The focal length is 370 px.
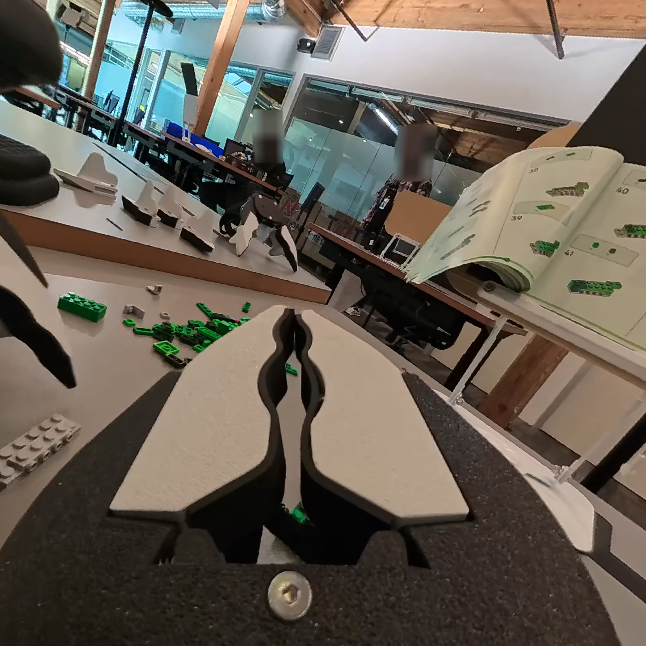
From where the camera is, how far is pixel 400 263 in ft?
6.920

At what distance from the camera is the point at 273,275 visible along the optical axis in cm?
63.5

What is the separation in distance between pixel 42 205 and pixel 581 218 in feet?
1.933

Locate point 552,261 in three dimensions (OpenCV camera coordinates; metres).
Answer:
(0.241, -0.064, 0.422)

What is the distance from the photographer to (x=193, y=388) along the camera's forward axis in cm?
8.6

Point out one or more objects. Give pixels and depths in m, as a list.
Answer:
- grey plate (26, 452): 0.159 m
- open instruction booklet (617, 232): 0.407 m

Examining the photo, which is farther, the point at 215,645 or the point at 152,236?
the point at 152,236

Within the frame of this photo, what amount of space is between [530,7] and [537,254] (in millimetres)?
4695

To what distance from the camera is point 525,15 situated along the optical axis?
3761 millimetres

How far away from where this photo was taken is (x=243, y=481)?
66 mm

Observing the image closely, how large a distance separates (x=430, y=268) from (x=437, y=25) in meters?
5.083

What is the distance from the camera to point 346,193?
5085 millimetres

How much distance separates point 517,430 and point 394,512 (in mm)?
3487

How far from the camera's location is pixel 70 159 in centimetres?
71.2

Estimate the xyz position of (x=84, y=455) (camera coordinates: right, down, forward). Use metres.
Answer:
(-0.047, 0.026, 0.068)

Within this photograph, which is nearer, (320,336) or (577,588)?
(577,588)

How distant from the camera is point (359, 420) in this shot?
81 millimetres

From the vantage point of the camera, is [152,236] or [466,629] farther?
[152,236]
